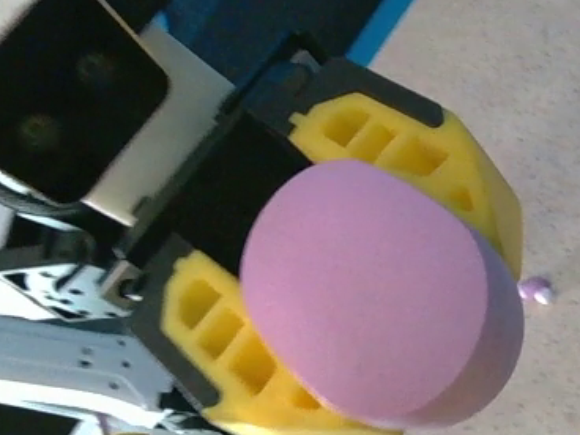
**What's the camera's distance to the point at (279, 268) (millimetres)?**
around 123 mm

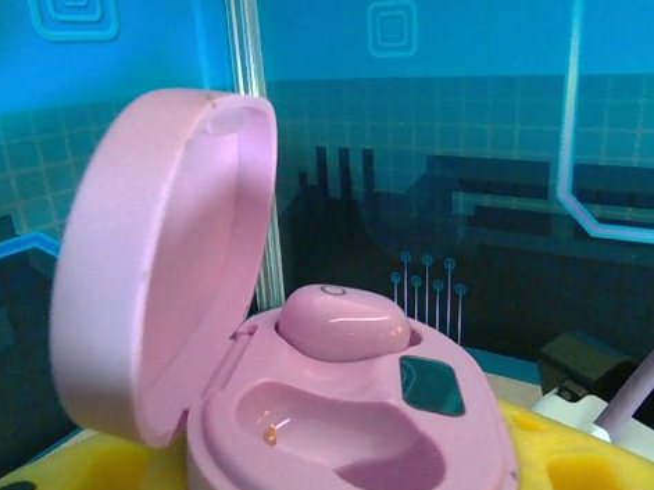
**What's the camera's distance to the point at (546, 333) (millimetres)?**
around 773 mm

